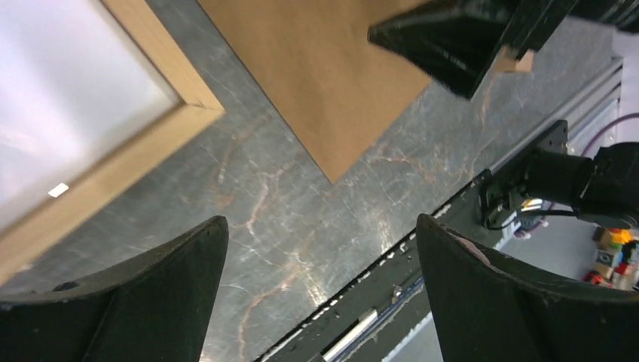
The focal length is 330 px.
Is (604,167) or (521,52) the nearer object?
(521,52)

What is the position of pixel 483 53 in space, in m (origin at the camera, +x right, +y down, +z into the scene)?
(0.089, -0.072, 0.181)

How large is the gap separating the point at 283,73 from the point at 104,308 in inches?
7.25

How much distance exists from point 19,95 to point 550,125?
0.553m

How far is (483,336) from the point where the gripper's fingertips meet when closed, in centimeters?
8.1

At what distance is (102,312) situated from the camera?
65 millimetres

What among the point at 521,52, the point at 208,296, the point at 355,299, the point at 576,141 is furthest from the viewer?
the point at 576,141

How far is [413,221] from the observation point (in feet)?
1.097

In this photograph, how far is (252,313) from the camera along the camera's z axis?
0.253 metres

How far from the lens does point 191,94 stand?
179mm

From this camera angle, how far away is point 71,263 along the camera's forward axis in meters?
0.179

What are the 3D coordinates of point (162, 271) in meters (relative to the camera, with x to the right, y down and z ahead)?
(-0.044, 0.024, 0.089)

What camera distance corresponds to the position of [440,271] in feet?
0.381

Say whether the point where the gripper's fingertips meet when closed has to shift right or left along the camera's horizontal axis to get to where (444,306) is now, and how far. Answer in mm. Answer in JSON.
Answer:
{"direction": "right", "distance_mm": 44}

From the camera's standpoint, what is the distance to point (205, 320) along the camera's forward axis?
0.393ft

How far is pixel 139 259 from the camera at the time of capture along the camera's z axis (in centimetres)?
9.4

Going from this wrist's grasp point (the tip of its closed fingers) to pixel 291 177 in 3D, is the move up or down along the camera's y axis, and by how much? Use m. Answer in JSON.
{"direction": "up", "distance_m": 0.022}

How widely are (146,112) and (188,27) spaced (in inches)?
2.13

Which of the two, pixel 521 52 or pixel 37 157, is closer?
pixel 37 157

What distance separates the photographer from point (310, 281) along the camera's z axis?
0.278 meters

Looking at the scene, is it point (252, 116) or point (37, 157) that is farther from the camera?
point (252, 116)

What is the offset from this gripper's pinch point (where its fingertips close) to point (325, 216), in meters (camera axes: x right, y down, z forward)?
(0.003, 0.010, 0.121)

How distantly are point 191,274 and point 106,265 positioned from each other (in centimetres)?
11.9

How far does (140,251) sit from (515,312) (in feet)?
0.657

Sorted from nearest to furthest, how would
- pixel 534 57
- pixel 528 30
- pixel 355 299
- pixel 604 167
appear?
pixel 528 30
pixel 355 299
pixel 604 167
pixel 534 57

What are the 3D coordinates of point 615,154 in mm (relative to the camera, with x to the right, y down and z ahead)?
(310, -30, 343)

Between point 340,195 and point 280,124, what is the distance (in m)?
0.081
